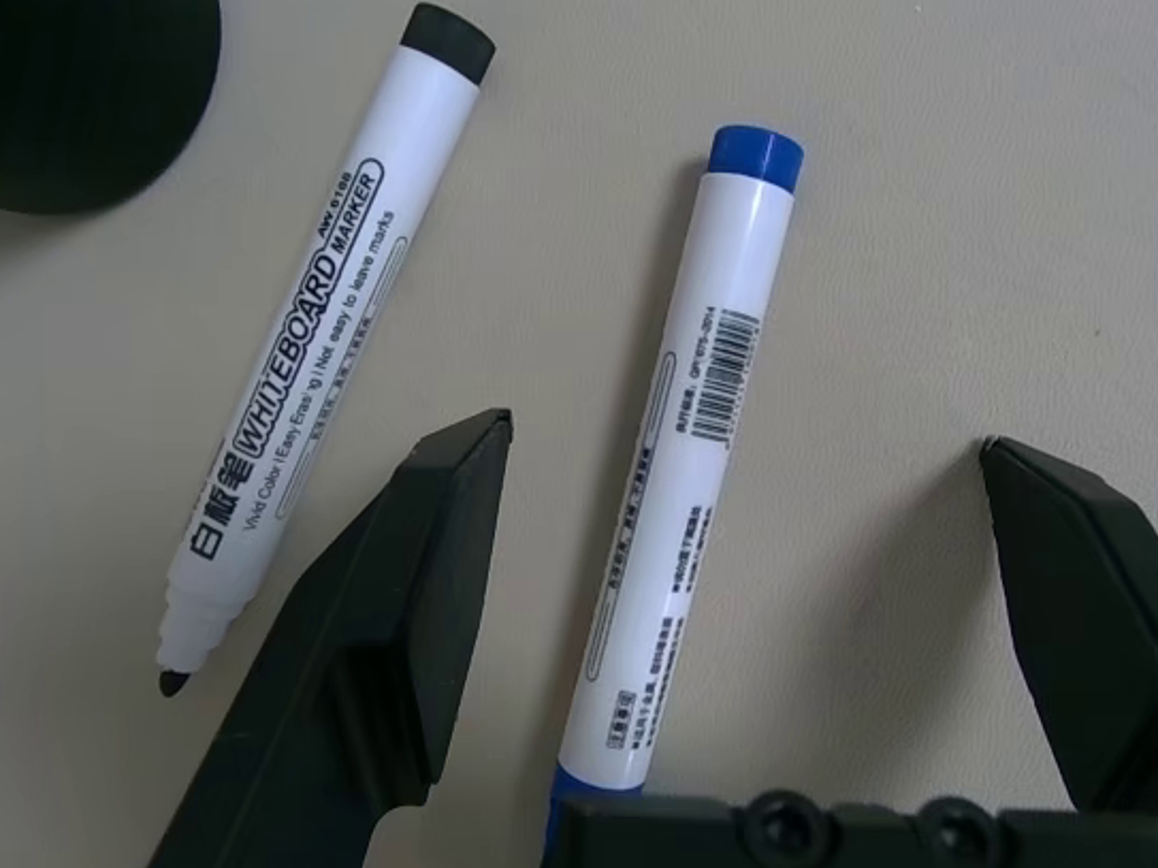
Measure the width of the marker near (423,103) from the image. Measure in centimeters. 1.4 cm
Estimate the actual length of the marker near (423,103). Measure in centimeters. 12.5 cm
